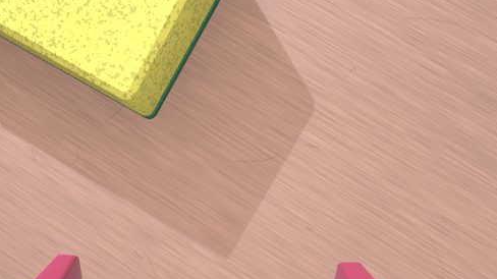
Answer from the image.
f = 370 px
What planar move lines the claw up with the sponge, no forward motion, in centimetres?
=> left by 4.1, up by 7.8
What planar move lines the claw up with the spot at pixel (225,128), no forward motion, in centimetres?
=> right by 0.7, up by 3.3
how far away is the sponge from the camera in this shot
(in centimetres) Number only.
=> 12.0
For this frame, decide whether the end effector is aligned with the spot at pixel (140,261) to within 5 centimeters.
=> Yes.
How much farther forward along the approach axis is the spot at pixel (140,261) than the fingertips, in centimetres? Number only.
=> 2.7
